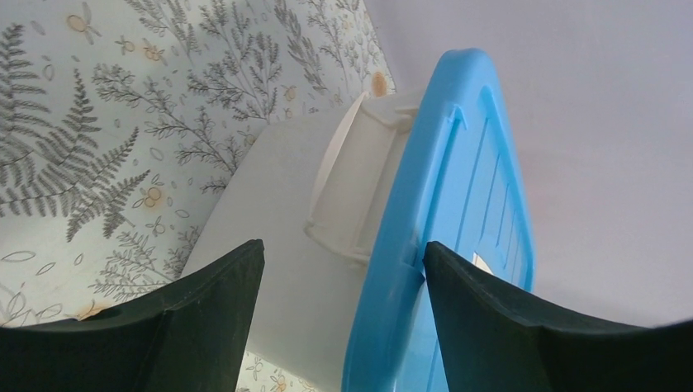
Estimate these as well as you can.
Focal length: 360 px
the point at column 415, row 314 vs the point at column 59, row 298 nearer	The point at column 415, row 314
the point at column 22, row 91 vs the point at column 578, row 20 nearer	The point at column 22, row 91
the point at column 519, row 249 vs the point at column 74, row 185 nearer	The point at column 74, row 185
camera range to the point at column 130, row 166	22.7 cm
